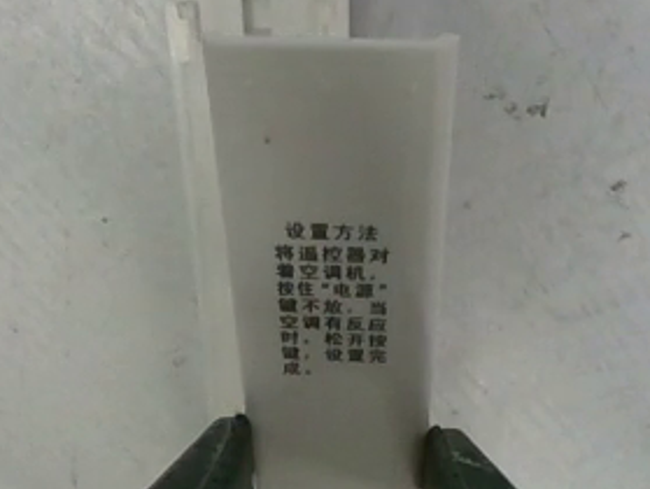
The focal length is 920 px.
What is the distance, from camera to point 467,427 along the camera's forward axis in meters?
0.210

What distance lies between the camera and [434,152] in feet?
0.371

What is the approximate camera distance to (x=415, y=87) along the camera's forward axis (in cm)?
10.8

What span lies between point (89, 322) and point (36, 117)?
0.046 m

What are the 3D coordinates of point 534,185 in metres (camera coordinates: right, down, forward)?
(0.041, -0.011, 0.182)

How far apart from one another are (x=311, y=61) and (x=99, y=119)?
0.083m

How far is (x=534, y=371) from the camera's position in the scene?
202 mm

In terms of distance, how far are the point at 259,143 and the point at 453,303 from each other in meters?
0.093

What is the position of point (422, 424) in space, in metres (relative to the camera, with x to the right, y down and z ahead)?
(0.015, 0.028, 0.140)

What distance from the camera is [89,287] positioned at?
0.196 metres

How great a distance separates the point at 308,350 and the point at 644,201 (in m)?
0.087

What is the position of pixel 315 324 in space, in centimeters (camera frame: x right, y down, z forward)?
(-0.1, 1.1, 12.8)

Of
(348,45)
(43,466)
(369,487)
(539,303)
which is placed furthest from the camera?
(43,466)

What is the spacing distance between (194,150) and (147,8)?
1.03 inches

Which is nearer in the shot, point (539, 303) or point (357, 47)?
point (357, 47)

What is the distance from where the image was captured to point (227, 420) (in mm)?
140

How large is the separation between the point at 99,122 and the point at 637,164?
0.104m

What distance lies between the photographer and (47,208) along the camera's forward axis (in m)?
0.187

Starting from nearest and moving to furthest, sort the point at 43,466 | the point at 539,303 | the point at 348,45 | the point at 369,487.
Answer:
the point at 348,45
the point at 369,487
the point at 539,303
the point at 43,466

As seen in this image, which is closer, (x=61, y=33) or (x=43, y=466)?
(x=61, y=33)

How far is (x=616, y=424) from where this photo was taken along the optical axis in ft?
0.685

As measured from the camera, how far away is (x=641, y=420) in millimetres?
208
